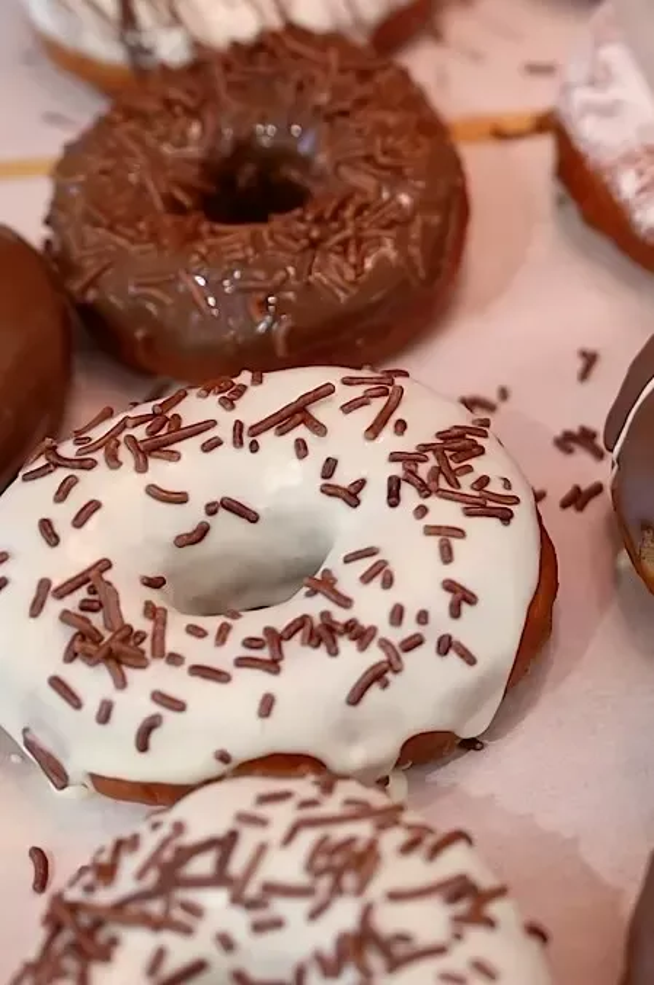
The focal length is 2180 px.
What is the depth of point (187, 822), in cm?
35.4
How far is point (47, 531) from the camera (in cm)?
39.0
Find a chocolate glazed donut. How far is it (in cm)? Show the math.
Location: (261, 212)
Edge pixels: (51, 252), (462, 174)
Apparent size = √((462 - 51)² + (252 - 174)²) = 418 px
Actual size ≈ 8.7 cm
Depth = focal length · actual size / apparent size = 2180 · 8.7 / 418 = 45.4 cm
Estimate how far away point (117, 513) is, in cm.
39.4
